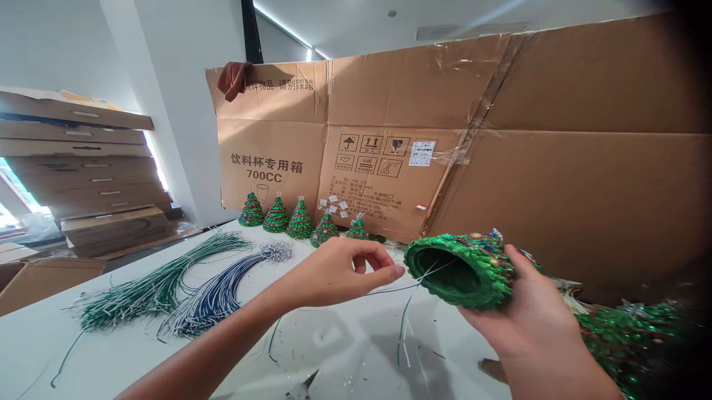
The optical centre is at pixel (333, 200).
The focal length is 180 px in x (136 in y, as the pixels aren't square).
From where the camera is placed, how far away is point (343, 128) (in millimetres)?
535

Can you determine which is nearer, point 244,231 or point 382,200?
point 382,200

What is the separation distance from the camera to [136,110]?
1.349 metres

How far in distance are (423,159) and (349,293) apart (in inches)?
17.88

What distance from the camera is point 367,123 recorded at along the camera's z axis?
49.6 centimetres

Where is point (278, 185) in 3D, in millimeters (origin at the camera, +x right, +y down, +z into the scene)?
(-216, -78, 691)

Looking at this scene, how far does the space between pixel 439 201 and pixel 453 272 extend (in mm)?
325

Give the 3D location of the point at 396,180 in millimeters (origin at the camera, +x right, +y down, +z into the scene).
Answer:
(182, -77, 516)

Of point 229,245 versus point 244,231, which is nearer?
point 229,245

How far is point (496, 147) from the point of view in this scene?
40.5 cm

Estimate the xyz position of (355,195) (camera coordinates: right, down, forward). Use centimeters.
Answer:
(7.2, -2.2, 58.7)

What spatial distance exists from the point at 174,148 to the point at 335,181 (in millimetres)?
1438

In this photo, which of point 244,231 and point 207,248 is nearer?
point 207,248

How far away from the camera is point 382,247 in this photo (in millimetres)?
227

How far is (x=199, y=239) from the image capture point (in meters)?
0.587

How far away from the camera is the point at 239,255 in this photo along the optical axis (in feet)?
1.723

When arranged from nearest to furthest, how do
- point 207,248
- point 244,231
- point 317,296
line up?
point 317,296, point 207,248, point 244,231

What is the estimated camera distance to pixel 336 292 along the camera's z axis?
0.167m

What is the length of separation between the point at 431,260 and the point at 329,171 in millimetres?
457

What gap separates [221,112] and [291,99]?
0.984 feet

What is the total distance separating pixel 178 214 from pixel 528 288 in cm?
268.5

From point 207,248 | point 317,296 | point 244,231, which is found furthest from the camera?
point 244,231

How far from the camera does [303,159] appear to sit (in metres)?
0.626
